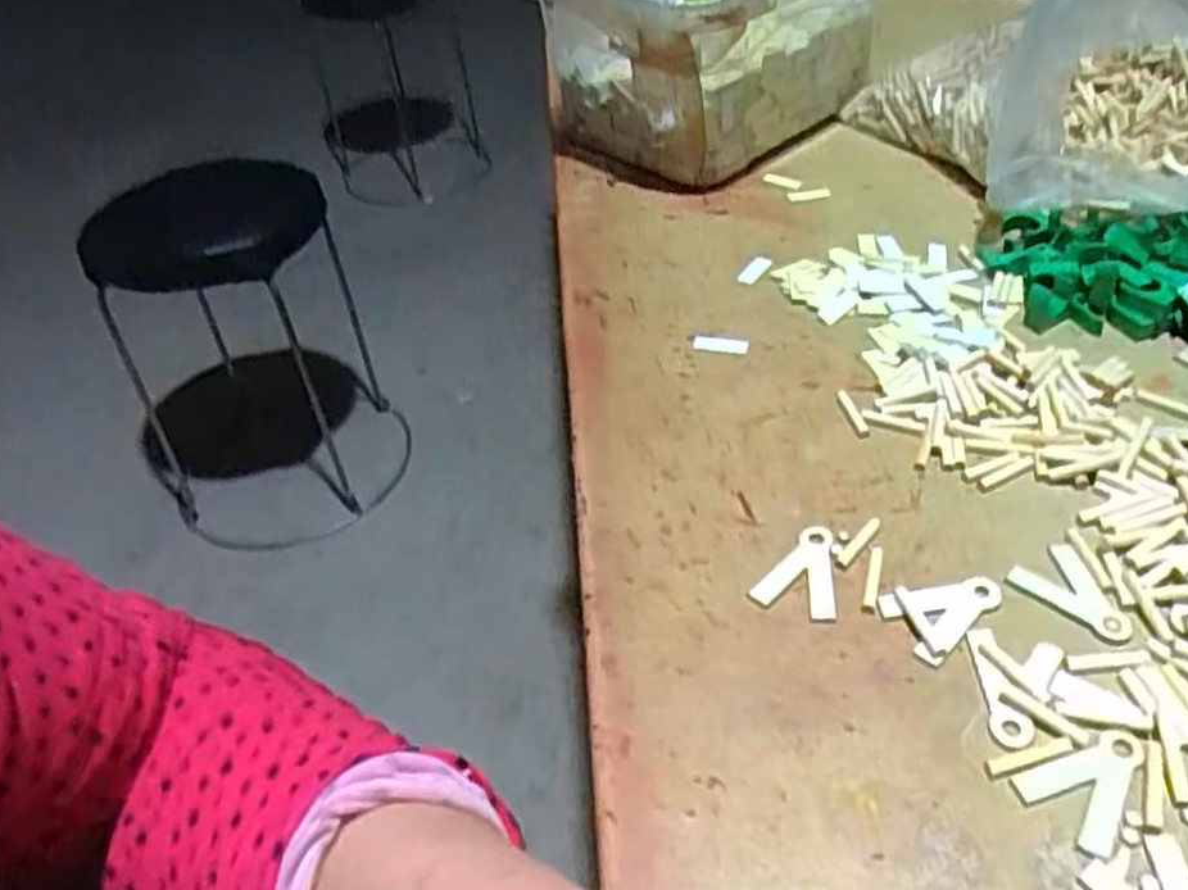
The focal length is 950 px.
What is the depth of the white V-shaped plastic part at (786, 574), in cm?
37.1
